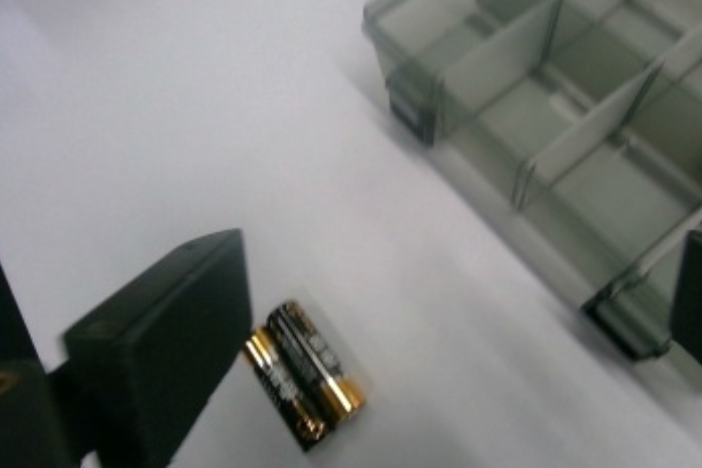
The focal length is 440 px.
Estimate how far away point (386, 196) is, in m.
0.195
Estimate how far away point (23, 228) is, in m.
0.208
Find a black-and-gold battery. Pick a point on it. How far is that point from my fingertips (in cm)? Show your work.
Where the fingertips would meet: pixel (451, 259), depth ~ 11.2 cm
Black-and-gold battery: pixel (311, 360), depth ~ 16.1 cm
Ahead = object depth - fingertip depth = 16.1 - 11.2 = 4.9 cm
Right of the fingertips ~ -4.7 cm
Down from the fingertips ~ 4.1 cm
Distance = sqrt(ahead**2 + right**2 + down**2) = sqrt(4.9**2 + (-4.7)**2 + 4.1**2) = 7.9 cm
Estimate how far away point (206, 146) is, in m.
0.214
